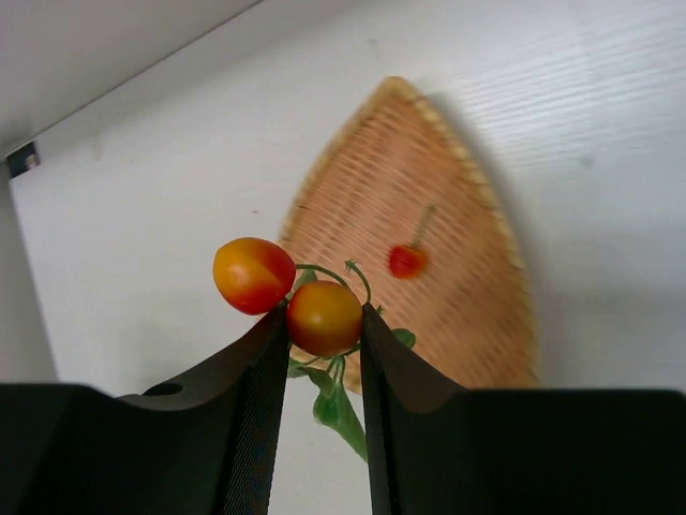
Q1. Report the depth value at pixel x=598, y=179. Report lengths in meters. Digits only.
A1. 0.230

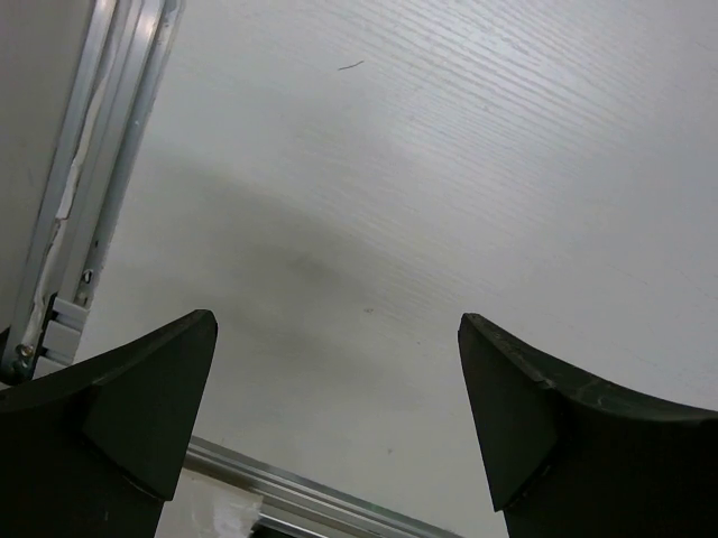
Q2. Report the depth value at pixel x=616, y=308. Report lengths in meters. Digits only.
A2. 0.267

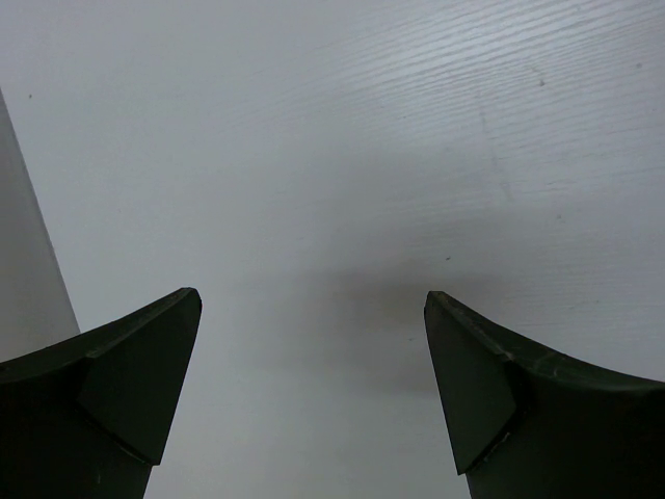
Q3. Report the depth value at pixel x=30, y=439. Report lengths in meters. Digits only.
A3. 0.067

